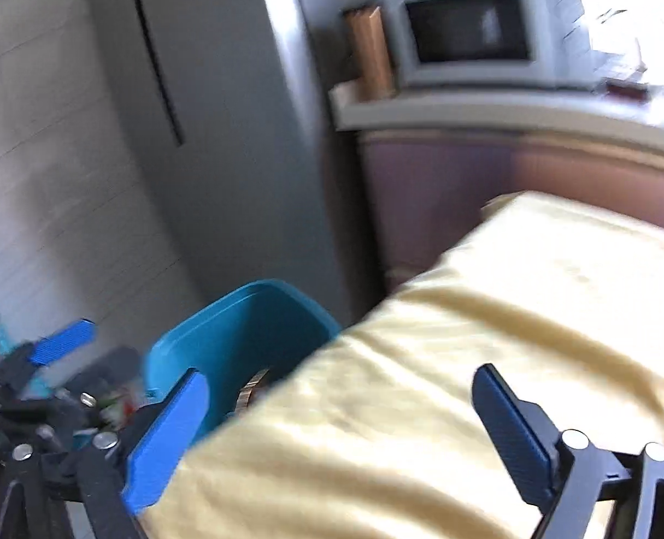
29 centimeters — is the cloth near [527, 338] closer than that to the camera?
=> yes
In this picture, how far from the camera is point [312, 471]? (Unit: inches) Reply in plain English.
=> Point [312, 471] sits 6.0 inches from the camera.
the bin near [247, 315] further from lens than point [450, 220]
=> no
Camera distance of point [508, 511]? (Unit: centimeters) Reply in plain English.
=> In this image, the depth of point [508, 511] is roughly 10.6 centimeters.
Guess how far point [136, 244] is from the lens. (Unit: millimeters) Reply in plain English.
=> In this image, the depth of point [136, 244] is roughly 1230 millimeters.
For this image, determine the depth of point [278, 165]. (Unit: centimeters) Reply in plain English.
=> The range from the camera to point [278, 165] is 67.7 centimeters.
